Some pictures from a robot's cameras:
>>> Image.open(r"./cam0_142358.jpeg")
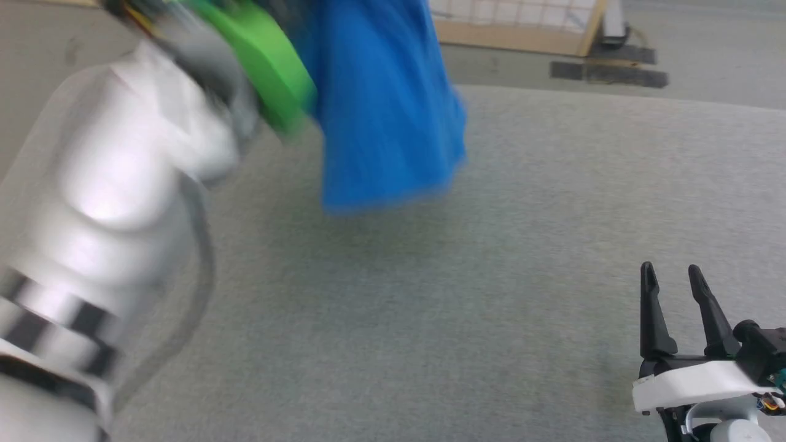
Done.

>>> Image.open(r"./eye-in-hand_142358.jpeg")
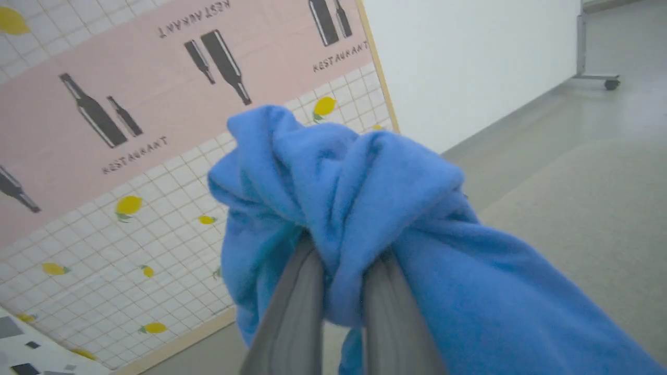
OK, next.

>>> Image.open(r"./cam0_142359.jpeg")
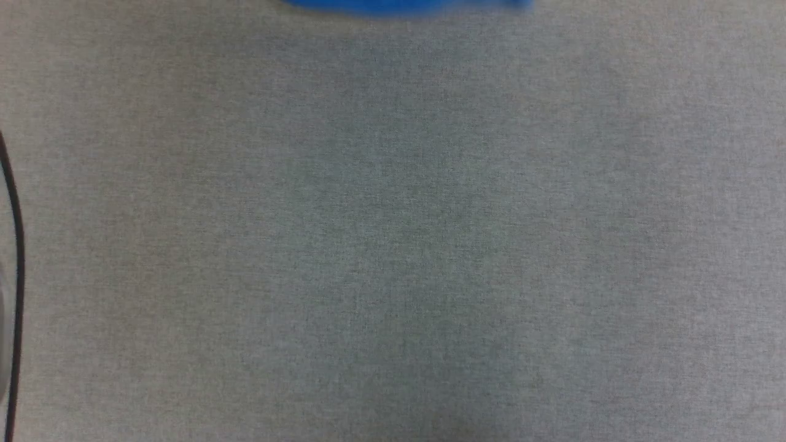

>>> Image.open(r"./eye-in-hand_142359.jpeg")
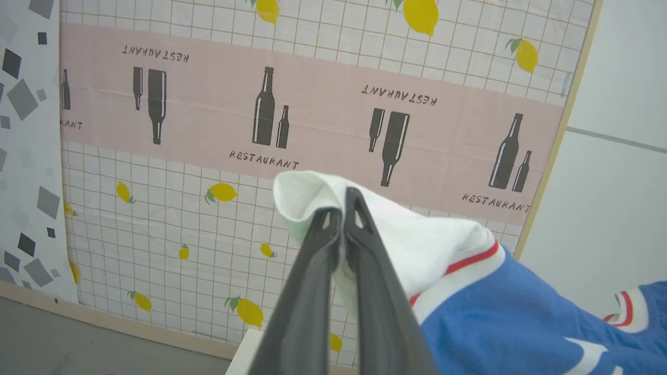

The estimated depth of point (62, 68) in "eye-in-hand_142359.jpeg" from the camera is 600 millimeters.
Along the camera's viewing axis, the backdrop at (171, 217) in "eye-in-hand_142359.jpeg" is 676 millimeters out.
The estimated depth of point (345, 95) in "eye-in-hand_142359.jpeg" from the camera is 590 millimeters.
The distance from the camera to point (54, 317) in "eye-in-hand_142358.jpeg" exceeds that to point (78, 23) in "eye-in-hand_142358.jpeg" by 193 millimeters.
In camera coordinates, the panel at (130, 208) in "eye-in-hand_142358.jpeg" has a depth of 652 millimeters.
